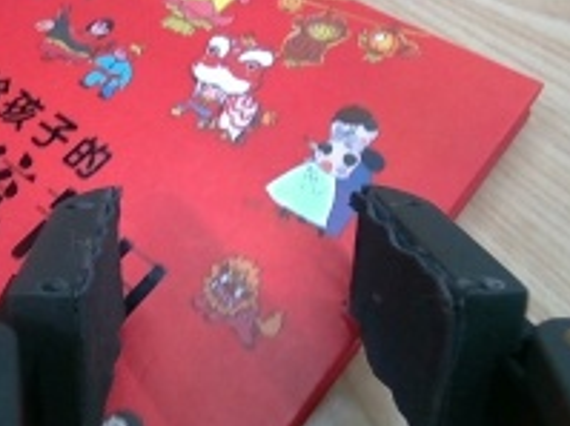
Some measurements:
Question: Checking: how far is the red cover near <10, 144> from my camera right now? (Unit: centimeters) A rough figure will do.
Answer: 13 cm, roughly.

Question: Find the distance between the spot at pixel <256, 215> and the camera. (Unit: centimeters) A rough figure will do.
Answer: 12 cm or so.

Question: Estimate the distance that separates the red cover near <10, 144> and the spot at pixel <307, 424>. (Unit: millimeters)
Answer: 84 mm or so.

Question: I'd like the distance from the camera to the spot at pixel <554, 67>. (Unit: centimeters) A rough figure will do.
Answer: It's about 16 cm away.

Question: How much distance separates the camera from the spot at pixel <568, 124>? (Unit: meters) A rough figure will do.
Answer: It's about 0.15 m away.

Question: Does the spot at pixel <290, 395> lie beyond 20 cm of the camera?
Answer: no

